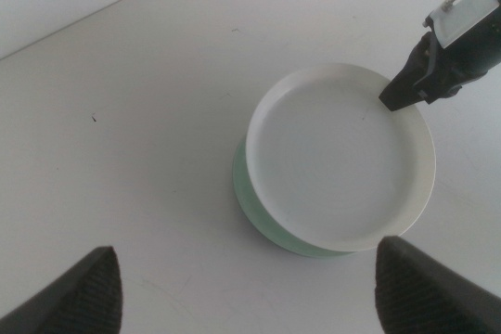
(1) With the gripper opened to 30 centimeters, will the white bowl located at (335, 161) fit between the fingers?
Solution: Yes
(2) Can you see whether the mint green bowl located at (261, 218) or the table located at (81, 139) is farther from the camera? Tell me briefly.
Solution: The table lies farther out.
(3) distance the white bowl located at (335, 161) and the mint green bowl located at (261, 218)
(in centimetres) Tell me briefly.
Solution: Looks like 9.3 centimeters.
